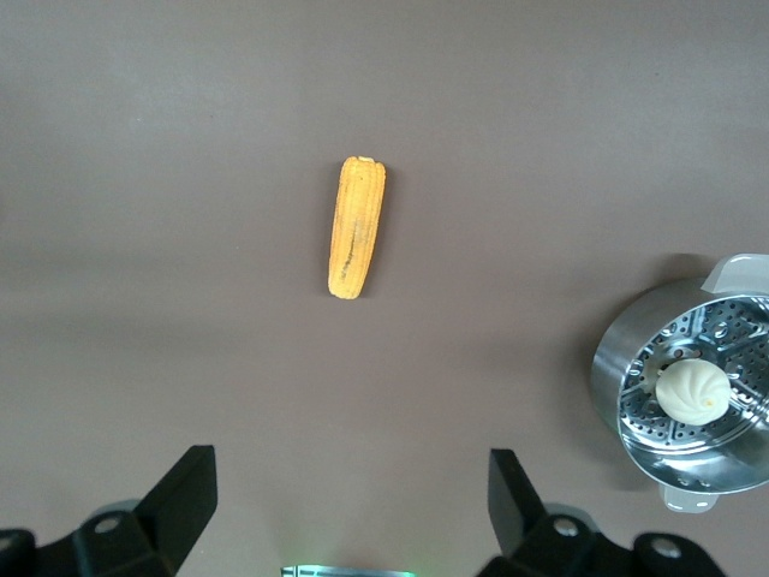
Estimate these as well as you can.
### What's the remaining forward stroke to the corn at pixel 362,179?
Approx. 13.1 inches

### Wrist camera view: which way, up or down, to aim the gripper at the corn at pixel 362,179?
Up

